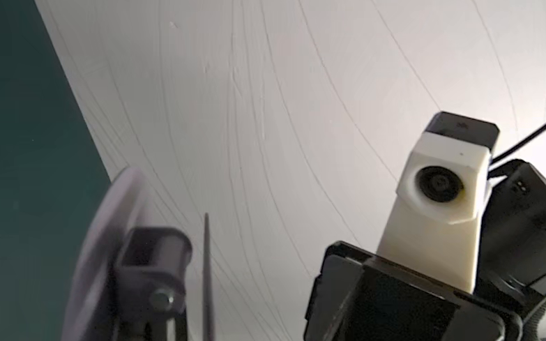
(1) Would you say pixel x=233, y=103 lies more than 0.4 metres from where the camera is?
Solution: Yes
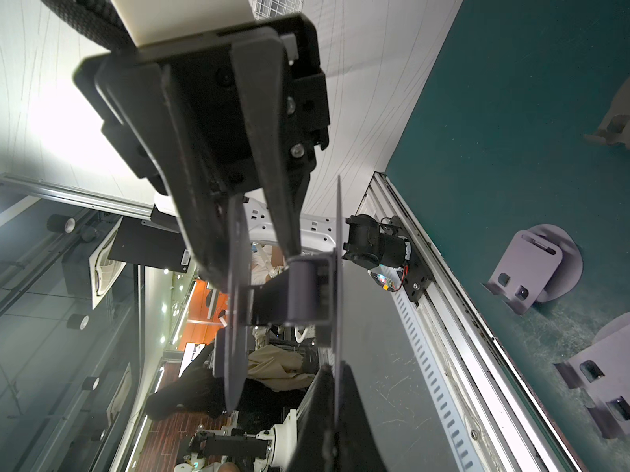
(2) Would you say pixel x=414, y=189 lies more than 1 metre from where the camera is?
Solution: No
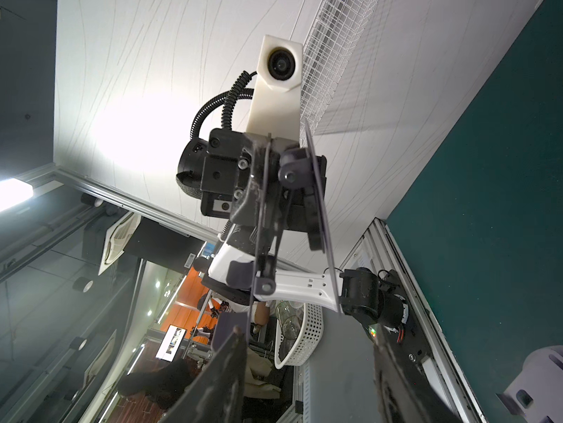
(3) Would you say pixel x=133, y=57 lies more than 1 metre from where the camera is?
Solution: No
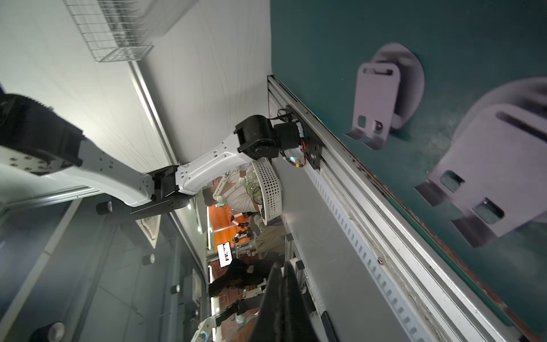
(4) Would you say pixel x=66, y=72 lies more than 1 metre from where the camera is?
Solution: No
